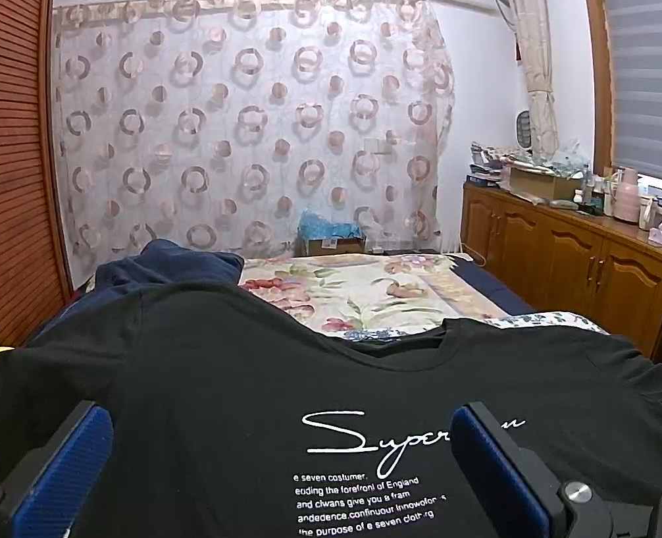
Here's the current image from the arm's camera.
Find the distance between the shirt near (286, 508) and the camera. 22.0 cm.
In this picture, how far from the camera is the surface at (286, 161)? 211.3 cm.
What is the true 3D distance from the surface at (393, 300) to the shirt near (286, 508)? 105.4 cm.
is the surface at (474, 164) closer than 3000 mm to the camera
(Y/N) Y.
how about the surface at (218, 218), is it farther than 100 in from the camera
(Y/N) N.
